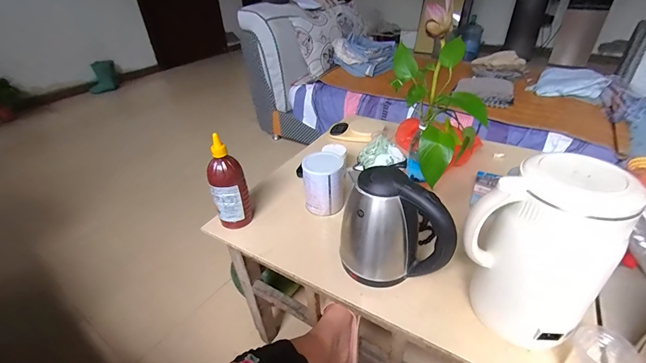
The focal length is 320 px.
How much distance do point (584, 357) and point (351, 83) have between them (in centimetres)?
183.2

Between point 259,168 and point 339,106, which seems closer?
point 339,106

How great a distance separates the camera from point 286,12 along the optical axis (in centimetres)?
190.8

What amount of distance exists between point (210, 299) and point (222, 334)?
191 millimetres

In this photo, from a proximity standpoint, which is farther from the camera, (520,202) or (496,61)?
(496,61)

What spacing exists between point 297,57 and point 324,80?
0.216 metres

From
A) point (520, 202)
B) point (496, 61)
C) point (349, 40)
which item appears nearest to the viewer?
point (520, 202)

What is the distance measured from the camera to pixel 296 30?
75.24 inches

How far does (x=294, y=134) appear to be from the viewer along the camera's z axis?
2218mm

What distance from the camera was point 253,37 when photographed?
1.968m

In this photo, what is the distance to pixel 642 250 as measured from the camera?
61.6 centimetres

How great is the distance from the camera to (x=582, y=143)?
1269 millimetres

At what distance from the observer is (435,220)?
1.679 feet

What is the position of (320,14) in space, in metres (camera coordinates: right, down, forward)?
(-0.017, -1.111, 2.103)

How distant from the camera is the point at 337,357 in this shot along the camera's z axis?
70.4 cm

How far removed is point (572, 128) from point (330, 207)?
1.217 meters

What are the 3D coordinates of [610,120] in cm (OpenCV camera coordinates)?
(127.5, -27.3, 140.0)

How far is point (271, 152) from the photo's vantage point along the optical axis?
2294 millimetres

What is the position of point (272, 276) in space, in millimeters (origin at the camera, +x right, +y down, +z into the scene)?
(-174, 329, 1093)

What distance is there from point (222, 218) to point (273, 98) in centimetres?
146.3

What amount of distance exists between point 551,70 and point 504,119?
0.599 meters

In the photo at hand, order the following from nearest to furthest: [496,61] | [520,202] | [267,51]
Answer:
[520,202] → [496,61] → [267,51]

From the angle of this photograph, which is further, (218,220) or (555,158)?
(218,220)
